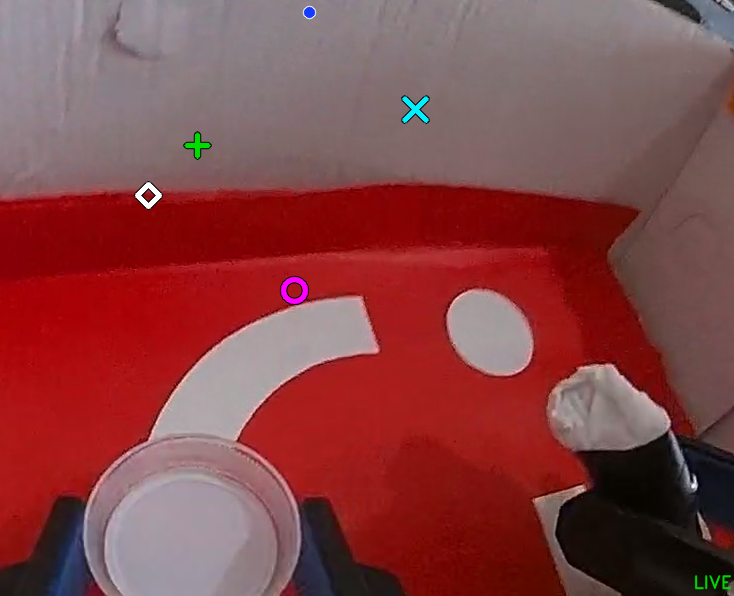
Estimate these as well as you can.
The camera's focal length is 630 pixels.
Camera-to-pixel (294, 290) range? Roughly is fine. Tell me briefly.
The depth of pixel (294, 290) is 186 millimetres.

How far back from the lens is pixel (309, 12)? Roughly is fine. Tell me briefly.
From the viewpoint of this photo, pixel (309, 12) is 139 millimetres away.

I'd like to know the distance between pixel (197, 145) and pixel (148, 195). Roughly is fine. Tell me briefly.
A string stretched from pixel (197, 145) to pixel (148, 195) would measure 19 millimetres.

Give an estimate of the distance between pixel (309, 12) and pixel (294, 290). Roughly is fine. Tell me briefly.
The segment joining pixel (309, 12) and pixel (294, 290) has a length of 82 millimetres.

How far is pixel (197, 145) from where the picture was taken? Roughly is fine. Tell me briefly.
The distance from the camera to pixel (197, 145) is 154 millimetres.

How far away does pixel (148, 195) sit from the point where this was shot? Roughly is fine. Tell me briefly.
Pixel (148, 195) has a depth from the camera of 157 millimetres.

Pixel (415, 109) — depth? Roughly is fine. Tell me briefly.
Pixel (415, 109) has a depth from the camera of 172 millimetres.

